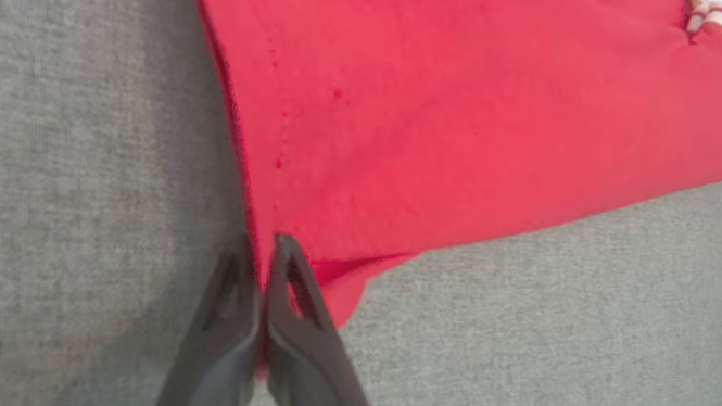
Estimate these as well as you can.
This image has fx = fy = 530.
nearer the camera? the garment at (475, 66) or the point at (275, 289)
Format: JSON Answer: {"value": "point at (275, 289)"}
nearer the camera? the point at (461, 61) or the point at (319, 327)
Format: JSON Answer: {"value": "point at (319, 327)"}
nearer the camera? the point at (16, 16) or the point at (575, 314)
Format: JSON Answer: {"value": "point at (16, 16)"}
